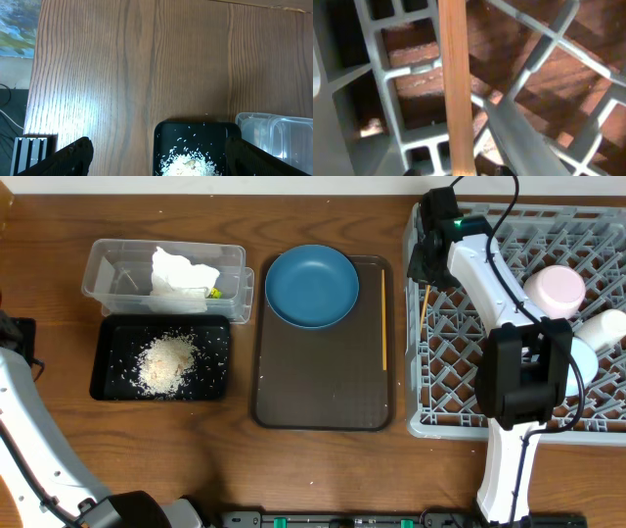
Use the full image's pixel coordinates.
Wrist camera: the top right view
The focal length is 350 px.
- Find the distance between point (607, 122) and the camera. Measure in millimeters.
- roughly 165 millimeters
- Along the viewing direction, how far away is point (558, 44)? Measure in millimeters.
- roughly 139 millimeters
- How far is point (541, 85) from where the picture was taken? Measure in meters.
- roughly 0.160 meters
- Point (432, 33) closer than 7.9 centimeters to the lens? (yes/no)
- no
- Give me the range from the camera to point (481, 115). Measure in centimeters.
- roughly 15.5 centimeters
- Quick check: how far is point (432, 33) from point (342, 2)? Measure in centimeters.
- roughly 4.0 centimeters
